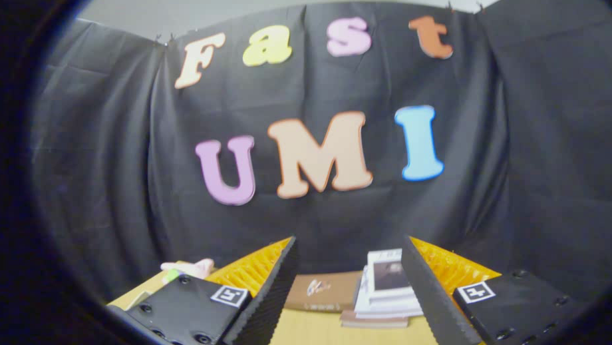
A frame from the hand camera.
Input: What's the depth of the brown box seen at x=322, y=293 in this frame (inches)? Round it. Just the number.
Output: 20
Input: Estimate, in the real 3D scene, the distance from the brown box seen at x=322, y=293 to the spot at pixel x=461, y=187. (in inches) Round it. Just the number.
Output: 26
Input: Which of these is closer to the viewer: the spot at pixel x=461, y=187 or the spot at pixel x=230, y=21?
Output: spot at pixel x=461, y=187
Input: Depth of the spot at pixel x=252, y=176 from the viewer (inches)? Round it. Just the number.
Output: 36
